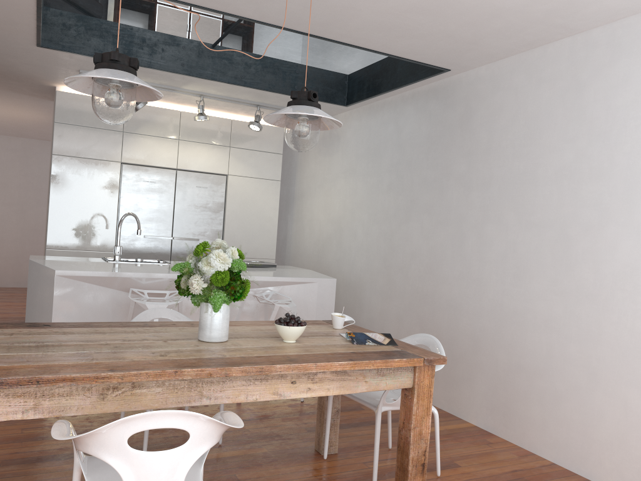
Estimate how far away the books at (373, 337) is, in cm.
269.8
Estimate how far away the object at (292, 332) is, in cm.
251.4
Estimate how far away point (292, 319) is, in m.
2.47
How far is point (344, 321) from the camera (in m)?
2.93
